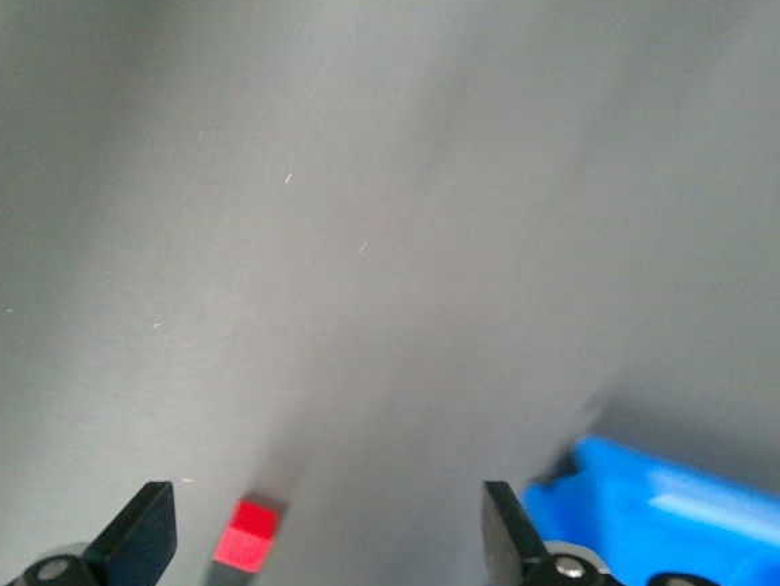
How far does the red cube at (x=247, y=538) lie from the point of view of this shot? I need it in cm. 41 cm
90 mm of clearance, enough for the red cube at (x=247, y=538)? yep
